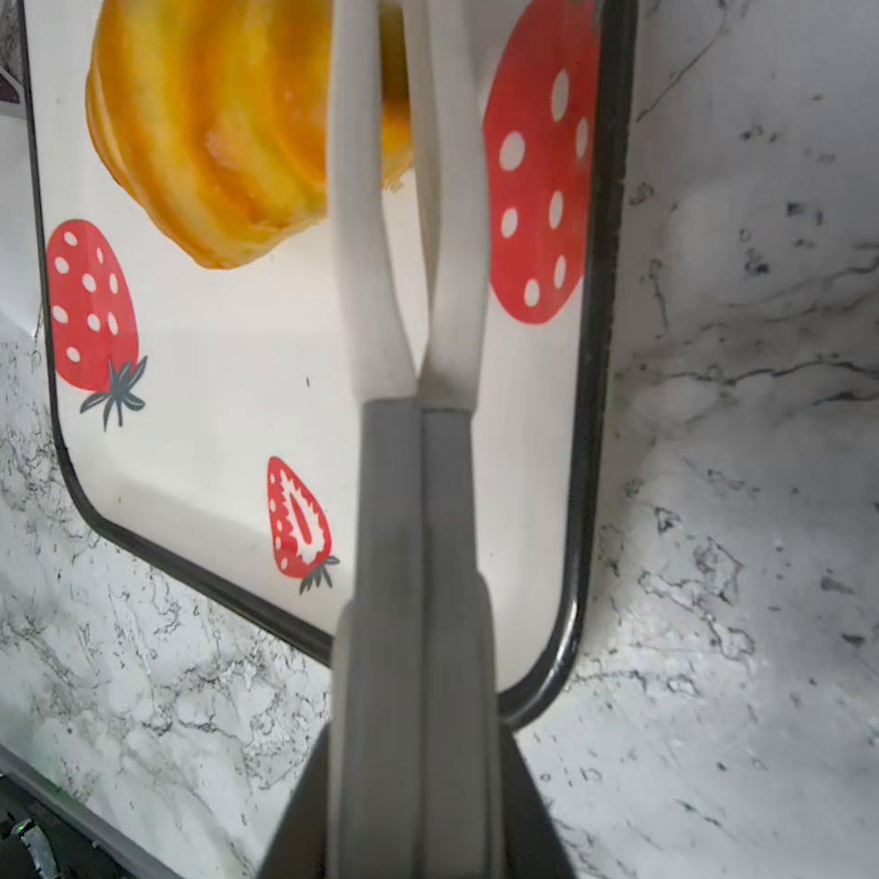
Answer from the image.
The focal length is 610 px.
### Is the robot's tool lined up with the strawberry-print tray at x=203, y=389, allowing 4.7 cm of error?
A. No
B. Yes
A.

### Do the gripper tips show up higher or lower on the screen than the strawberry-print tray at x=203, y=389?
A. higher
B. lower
B.

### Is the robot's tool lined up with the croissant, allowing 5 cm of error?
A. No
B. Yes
A.

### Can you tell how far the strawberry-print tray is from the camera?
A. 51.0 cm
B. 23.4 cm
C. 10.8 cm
B.

